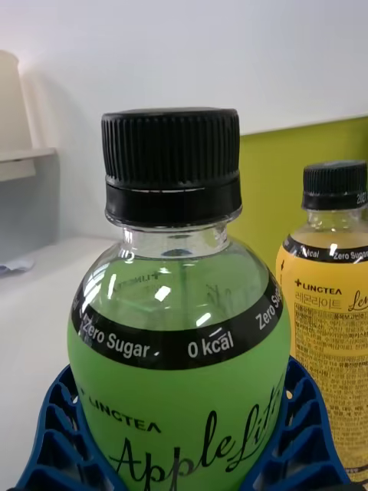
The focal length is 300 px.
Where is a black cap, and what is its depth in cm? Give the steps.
Location: (339, 185)
Edge pixels: (334, 161), (334, 209)
Span in pixels = 209 - 161 = 48 px
Physical span ≈ 2.5 cm
Distance from the camera = focal length * physical span / span in pixels = 300 * 2.5 / 48 = 15.6 cm
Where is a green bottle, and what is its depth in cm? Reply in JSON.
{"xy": [178, 350], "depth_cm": 7.5}
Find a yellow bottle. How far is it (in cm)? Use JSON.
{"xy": [323, 275], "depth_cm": 14.8}
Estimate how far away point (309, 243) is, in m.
0.16
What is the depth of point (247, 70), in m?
0.45
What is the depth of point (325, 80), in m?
0.40
